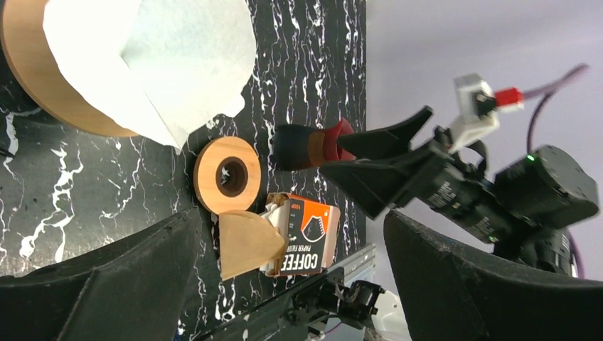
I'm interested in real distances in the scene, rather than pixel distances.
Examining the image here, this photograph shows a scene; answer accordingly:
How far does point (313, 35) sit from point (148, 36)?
0.508 meters

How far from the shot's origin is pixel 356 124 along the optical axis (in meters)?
0.825

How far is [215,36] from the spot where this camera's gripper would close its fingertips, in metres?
0.119

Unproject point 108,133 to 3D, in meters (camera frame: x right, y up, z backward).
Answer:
(-0.134, 0.028, -0.218)

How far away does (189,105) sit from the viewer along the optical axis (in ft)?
0.558

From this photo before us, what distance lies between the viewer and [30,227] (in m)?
0.296

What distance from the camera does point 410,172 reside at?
297 mm

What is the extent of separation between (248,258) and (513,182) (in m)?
0.366

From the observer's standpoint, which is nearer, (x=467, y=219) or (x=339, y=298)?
(x=467, y=219)

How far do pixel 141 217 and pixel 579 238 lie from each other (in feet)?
2.685

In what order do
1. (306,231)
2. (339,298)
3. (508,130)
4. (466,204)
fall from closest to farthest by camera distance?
(466,204) < (306,231) < (339,298) < (508,130)

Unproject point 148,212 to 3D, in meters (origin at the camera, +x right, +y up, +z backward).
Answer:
(-0.187, -0.050, -0.388)

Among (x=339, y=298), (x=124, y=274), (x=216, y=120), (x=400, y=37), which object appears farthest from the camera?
(x=400, y=37)

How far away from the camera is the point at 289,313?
620mm

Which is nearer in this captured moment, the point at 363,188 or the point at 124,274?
the point at 124,274

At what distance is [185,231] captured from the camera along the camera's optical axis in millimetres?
126

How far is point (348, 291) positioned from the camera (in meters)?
0.662

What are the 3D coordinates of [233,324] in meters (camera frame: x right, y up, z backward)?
(-0.104, -0.251, -0.509)

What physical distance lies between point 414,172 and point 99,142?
0.338m

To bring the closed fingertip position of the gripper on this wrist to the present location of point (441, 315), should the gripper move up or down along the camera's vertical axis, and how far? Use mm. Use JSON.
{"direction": "down", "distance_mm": 24}

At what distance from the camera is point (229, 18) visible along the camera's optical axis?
18.7 centimetres

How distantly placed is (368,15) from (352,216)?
56.2cm

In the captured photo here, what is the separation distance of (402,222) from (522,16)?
2.633ft

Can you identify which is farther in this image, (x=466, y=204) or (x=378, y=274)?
(x=378, y=274)

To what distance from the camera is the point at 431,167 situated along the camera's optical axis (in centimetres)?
28.5

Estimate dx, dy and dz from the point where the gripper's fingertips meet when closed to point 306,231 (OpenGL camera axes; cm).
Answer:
(2.1, -9.0, -41.8)

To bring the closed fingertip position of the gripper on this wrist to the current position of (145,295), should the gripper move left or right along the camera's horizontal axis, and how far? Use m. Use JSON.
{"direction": "left", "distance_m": 0.044}
